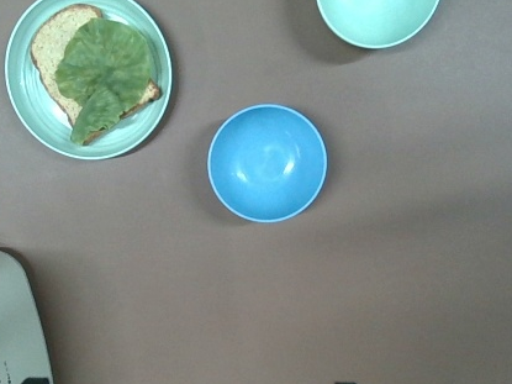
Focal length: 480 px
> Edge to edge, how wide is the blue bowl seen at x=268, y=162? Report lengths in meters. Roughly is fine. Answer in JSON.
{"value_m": 0.14}
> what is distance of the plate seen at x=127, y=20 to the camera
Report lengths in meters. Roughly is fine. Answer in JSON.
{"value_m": 0.56}
